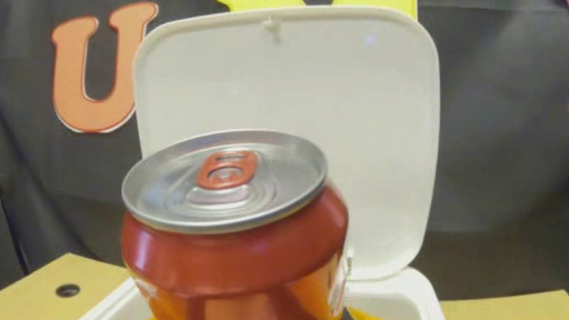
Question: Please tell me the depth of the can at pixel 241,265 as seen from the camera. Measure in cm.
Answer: 7.4 centimetres

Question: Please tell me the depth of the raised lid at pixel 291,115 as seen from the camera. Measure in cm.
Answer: 21.8 centimetres

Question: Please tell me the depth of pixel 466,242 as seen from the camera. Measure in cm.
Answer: 51.6 centimetres

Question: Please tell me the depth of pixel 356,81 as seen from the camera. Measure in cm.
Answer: 20.4 centimetres

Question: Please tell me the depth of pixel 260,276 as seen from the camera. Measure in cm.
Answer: 7.4 centimetres

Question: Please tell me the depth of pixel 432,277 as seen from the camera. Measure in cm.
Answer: 55.8 centimetres

